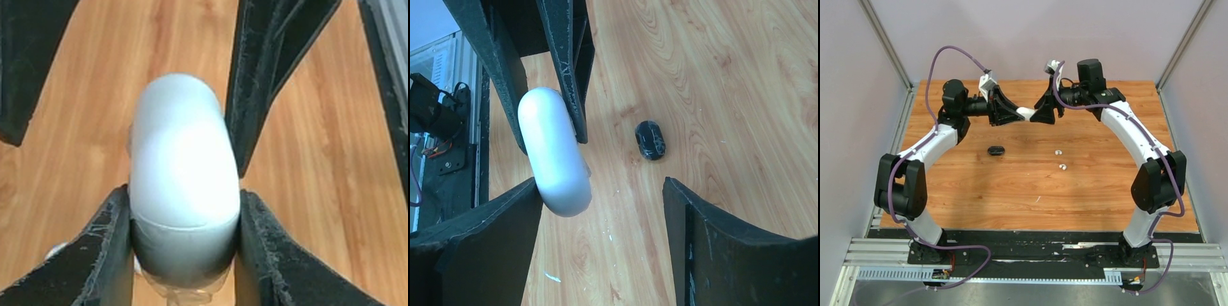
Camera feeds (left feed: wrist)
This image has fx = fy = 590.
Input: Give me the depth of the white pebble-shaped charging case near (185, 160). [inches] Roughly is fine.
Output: 5 inches
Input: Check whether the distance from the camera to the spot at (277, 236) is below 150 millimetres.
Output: yes
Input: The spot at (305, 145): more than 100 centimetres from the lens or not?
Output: no
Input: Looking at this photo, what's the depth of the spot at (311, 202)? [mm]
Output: 536 millimetres
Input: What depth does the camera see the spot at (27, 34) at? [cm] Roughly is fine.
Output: 18 centimetres
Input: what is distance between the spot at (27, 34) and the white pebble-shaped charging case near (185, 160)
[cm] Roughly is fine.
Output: 8 centimetres
